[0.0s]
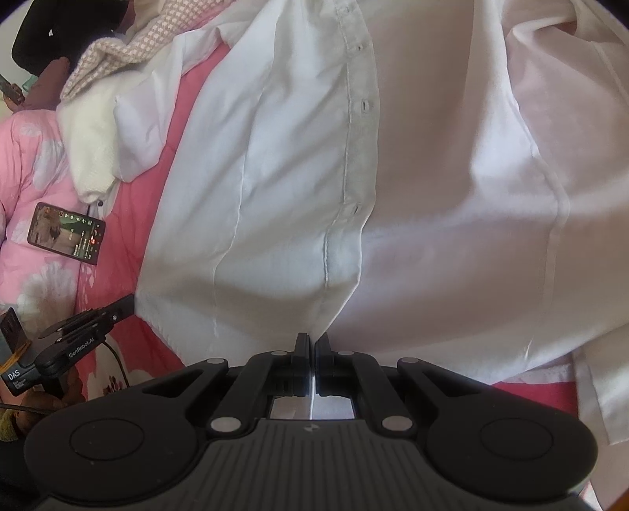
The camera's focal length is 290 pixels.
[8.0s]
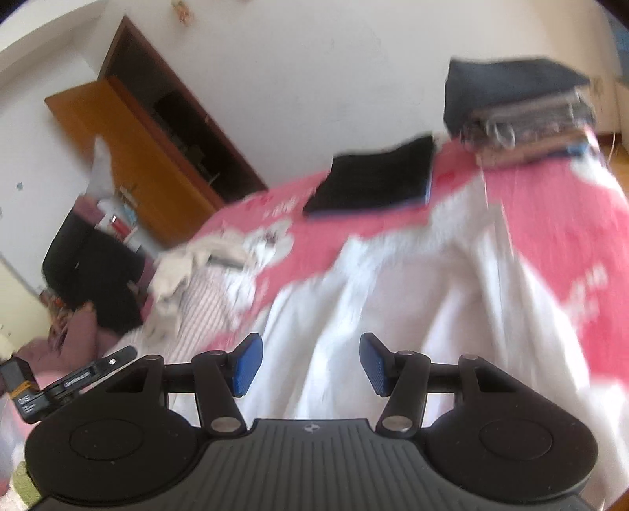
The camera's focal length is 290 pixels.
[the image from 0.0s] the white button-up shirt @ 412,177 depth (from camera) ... 153 mm
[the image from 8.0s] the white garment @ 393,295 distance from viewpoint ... 400 mm
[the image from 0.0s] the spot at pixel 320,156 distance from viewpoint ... 183 mm
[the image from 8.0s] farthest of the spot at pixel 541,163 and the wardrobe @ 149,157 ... the wardrobe @ 149,157
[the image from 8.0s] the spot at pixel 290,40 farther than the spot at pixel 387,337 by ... 832 mm
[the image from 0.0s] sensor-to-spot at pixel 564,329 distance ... 90 mm
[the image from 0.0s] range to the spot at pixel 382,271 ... 146 mm
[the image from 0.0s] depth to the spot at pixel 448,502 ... 32 mm
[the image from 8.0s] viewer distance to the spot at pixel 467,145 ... 422 mm
